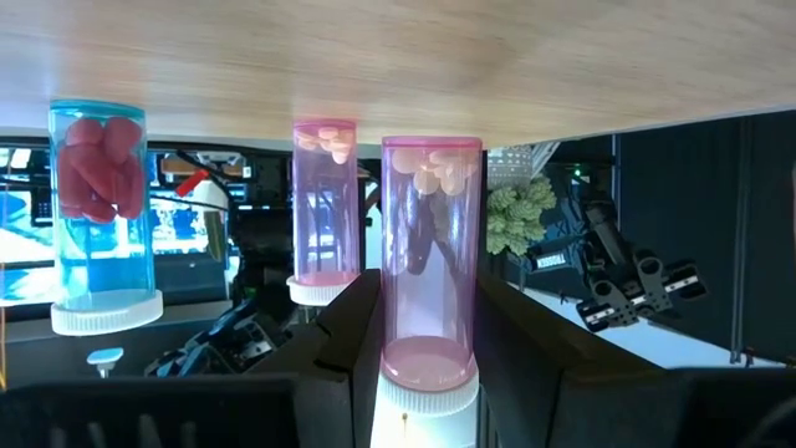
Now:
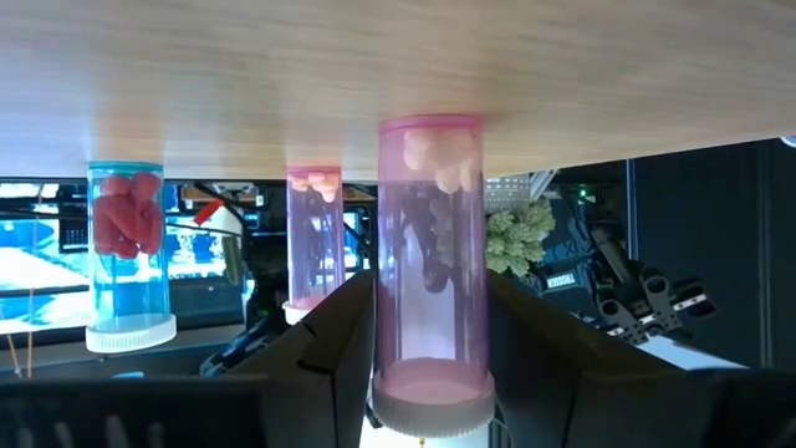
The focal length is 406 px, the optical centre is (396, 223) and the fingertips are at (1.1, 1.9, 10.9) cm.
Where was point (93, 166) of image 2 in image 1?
[56, 106]
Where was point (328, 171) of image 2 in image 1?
[342, 125]
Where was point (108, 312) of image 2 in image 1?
[81, 288]
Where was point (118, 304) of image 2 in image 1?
[93, 279]
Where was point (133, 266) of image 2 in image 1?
[111, 242]
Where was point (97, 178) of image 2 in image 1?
[62, 123]
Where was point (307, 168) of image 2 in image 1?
[318, 121]
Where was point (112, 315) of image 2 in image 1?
[85, 291]
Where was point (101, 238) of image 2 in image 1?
[68, 196]
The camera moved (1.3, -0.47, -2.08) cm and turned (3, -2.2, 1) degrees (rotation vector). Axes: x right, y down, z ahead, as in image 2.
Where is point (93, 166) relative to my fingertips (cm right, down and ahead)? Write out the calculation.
Match in image 1: (56, 106)
Lens distortion: small
With the camera's turn undone = (56, 106) rotated by (-3, 2.2, -1) degrees = (84, 137)
Disparity in y = 137 − 166 = -29 px
Pixels from centre = 137 − 223 = -86 px
Depth = (focal length × move down − pixels from centre × move ahead) ÷ disparity = (406 × (-0.47) − (-86) × (-2.08)) ÷ (-29) = (-190.82 − 178.88) ÷ (-29) = -369.7 ÷ (-29) = 12.7 cm
Right of the camera = (x − centre x) × depth ÷ focal length = (93 − 396) × 12.7 ÷ 406 = -9.5 cm
Down from the camera = (y − centre y) × depth ÷ focal length = (166 − 223) × 12.7 ÷ 406 = -1.8 cm
From the fingertips = (right, down, depth) − fingertips = (-9.5, -1.8, 12.7) − (1.1, 1.9, 10.9) = (-10.6, -3.7, 1.8) cm
Would closing now pinch that exact spot? no
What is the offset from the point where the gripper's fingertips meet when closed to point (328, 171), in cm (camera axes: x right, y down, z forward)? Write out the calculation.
Match in image 1: (342, 125)
Lens distortion: small
With the camera's turn undone = (342, 125) rotated by (-3, 2.2, -1) degrees = (357, 148)
Disparity in x = 357 − 328 = 29 px
Pixels from centre = 357 − 396 = -39 px
Depth = (focal length × move right − pixels from centre × move ahead) ÷ disparity = (406 × 1.3 − (-39) × (-2.08)) ÷ 29 = (527.8 − 81.12) ÷ 29 = 446.68 ÷ 29 = 15.4 cm
Right of the camera = (x − centre x) × depth ÷ focal length = (328 − 396) × 15.4 ÷ 406 = -2.6 cm
Down from the camera = (y − centre y) × depth ÷ focal length = (171 − 223) × 15.4 ÷ 406 = -2.0 cm
From the fingertips = (right, down, depth) − fingertips = (-2.6, -2.0, 15.4) − (1.1, 1.9, 10.9) = (-3.7, -3.9, 4.5) cm
Would closing now pinch that exact spot? no
